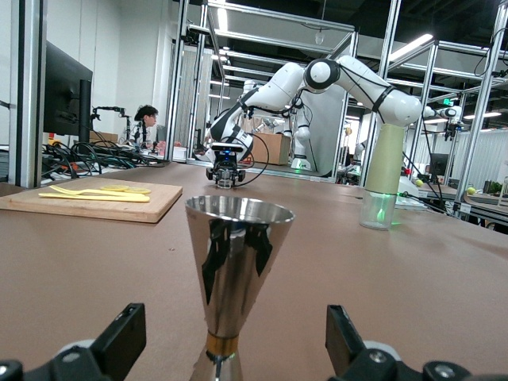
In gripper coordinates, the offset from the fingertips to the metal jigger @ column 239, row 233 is 0.00m right, 0.05m up and 0.05m back.
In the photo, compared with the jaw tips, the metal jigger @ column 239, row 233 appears higher.
